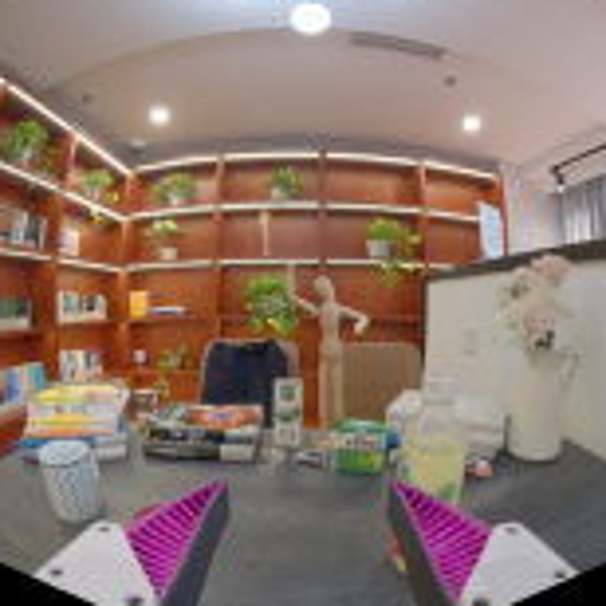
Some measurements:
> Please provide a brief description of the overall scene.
The photo shows a dark table holding books, a patterned cup, a bottle, small boxes, a wooden figure and a vase of flowers. Behind it are chairs and wooden shelves with books and green plants. Two gripper fingers with magenta inner surfaces are visible at the bottom.
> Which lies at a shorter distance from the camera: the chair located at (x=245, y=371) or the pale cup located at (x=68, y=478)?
The nearer one is the pale cup.
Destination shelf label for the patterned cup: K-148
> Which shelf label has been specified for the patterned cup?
K-148
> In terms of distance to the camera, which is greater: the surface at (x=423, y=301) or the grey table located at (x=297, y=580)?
The surface at (x=423, y=301), I'd say.
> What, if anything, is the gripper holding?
It is holding nothing.
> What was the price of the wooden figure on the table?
The photo does not show that.
